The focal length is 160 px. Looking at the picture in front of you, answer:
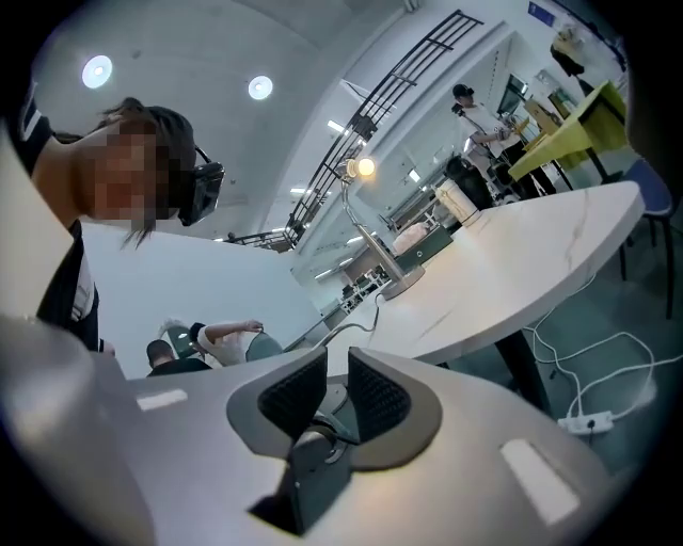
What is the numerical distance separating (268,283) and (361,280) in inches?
219.19

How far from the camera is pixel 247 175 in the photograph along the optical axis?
14.068 feet

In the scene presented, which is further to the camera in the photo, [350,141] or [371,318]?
[350,141]

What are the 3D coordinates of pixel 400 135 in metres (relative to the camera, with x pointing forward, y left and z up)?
(2.248, -1.103, 2.311)

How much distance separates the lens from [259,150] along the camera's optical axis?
390.0 centimetres

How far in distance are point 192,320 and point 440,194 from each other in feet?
7.000

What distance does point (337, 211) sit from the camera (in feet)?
11.527

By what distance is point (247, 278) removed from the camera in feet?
6.306

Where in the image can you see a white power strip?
(583,423)

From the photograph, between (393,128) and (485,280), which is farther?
(393,128)

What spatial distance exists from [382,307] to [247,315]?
5.771 ft

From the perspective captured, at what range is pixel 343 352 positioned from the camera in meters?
0.285

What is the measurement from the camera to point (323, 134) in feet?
14.172

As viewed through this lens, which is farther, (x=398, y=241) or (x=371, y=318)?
(x=398, y=241)

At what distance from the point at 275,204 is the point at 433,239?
634.7cm

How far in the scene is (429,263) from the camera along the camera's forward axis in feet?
1.524

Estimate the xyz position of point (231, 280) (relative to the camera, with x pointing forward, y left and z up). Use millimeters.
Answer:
(1766, 1300, -158)

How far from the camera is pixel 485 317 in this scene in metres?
0.101
